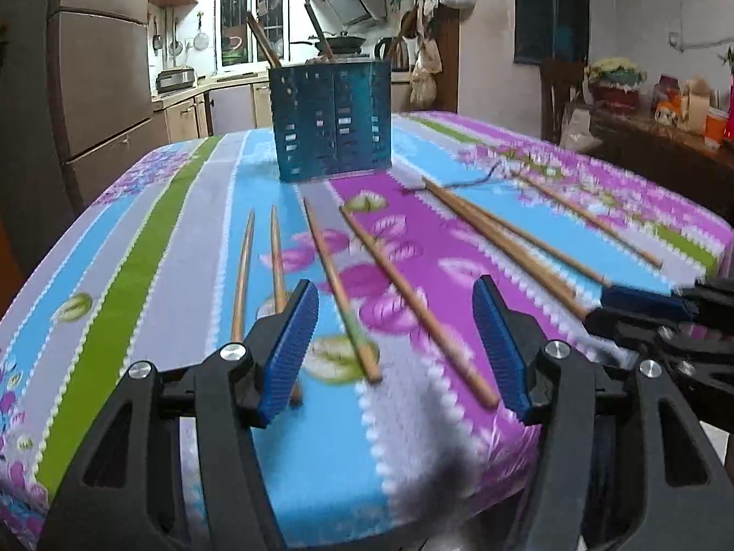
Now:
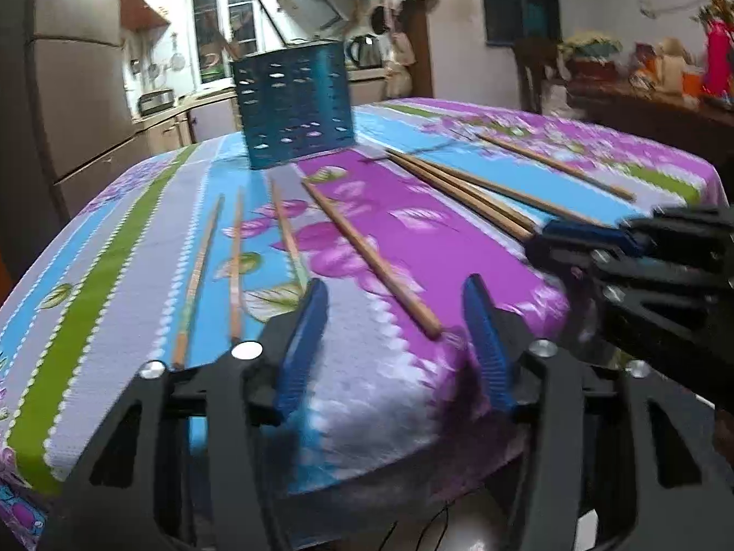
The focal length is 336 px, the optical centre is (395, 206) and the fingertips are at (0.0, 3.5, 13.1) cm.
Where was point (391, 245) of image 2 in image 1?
[441, 302]
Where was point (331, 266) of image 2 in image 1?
[382, 320]
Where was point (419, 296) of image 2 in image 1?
[474, 364]
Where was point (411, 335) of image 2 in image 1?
[468, 405]
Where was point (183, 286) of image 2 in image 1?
[222, 323]
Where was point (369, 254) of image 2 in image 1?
[421, 310]
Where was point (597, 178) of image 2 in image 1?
[628, 238]
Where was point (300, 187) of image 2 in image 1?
[339, 214]
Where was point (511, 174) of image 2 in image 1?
[549, 226]
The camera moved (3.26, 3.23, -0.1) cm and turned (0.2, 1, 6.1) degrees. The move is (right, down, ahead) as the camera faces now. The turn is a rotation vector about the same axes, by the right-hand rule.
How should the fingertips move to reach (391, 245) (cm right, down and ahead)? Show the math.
In image 1: (441, 302)
Lens distortion: small
With the camera's turn undone = (441, 302) rotated by (-0.2, -1, -6.1) degrees = (445, 298)
Disparity in x = 445 - 391 = 54 px
Pixels from centre = 445 - 395 = 50 px
Depth = (focal length × move right - pixels from centre × move ahead) / disparity = (336 × 3.26 - 50 × (-0.1)) / 54 = (1095.36 - (-5)) / 54 = 1100.36 / 54 = 20.4 cm
Right of the camera = (x - centre x) × depth / focal length = (391 - 395) × 20.4 / 336 = -0.2 cm
Down from the camera = (y - centre y) × depth / focal length = (245 - 206) × 20.4 / 336 = 2.4 cm
Offset = (right, down, depth) - fingertips = (-0.2, 2.4, 20.4) - (0.0, 3.5, 13.1) = (-0.2, -1.1, 7.3) cm
Would the fingertips close on that exact spot? no
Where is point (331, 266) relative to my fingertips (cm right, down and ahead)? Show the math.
In image 1: (382, 320)
Lens distortion: small
With the camera's turn undone = (382, 320) rotated by (-0.2, -1, -6.1) degrees = (388, 322)
Disparity in x = 388 - 331 = 57 px
Pixels from centre = 388 - 395 = -7 px
Depth = (focal length × move right - pixels from centre × move ahead) / disparity = (336 × 3.26 - (-7) × (-0.1)) / 57 = (1095.36 - 0.7) / 57 = 1094.66 / 57 = 19.2 cm
Right of the camera = (x - centre x) × depth / focal length = (331 - 395) × 19.2 / 336 = -3.7 cm
Down from the camera = (y - centre y) × depth / focal length = (266 - 206) × 19.2 / 336 = 3.4 cm
Offset = (right, down, depth) - fingertips = (-3.7, 3.4, 19.2) - (0.0, 3.5, 13.1) = (-3.7, -0.1, 6.1) cm
Would the fingertips close on that exact spot? no
